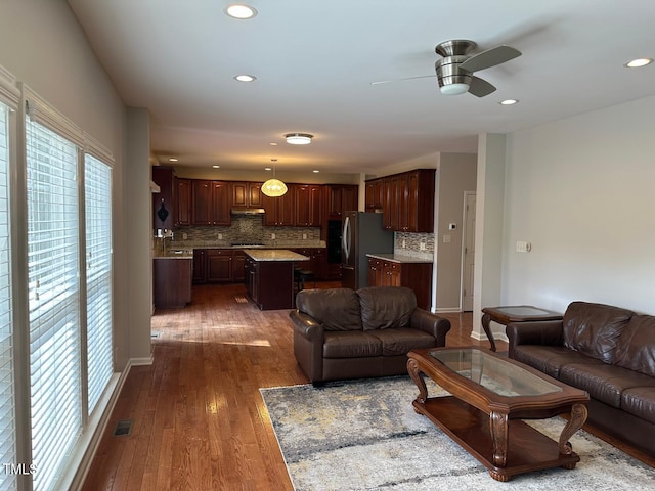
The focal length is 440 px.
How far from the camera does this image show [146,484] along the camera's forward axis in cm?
252

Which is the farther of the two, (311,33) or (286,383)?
(286,383)

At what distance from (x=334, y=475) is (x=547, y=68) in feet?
10.3

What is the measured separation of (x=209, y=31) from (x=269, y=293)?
5166 mm

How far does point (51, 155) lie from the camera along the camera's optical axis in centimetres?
217

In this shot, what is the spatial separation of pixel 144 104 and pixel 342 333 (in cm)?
297

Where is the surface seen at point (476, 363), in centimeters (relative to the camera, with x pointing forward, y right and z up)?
(336, 113, -89)

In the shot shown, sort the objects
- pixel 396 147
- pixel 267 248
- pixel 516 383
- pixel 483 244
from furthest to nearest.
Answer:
pixel 267 248 > pixel 396 147 > pixel 483 244 > pixel 516 383

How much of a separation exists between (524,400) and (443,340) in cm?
174

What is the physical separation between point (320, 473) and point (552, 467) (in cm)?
141

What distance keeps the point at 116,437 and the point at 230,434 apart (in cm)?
77

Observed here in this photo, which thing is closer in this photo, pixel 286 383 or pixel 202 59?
pixel 202 59

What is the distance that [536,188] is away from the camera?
5.21 m

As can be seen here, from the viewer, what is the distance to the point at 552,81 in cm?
353

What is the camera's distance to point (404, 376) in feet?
14.1

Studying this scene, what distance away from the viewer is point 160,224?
743 cm

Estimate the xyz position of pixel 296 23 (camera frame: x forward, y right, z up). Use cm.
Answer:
(251, -18, 126)

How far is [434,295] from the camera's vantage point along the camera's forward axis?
7.51 meters

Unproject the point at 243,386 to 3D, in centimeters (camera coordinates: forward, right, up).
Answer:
(406, -77, -129)

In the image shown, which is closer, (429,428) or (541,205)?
(429,428)

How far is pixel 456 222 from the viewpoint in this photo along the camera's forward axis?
294 inches

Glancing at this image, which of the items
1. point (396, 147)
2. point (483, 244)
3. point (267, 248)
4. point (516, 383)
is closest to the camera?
point (516, 383)

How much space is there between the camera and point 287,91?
3.86 metres
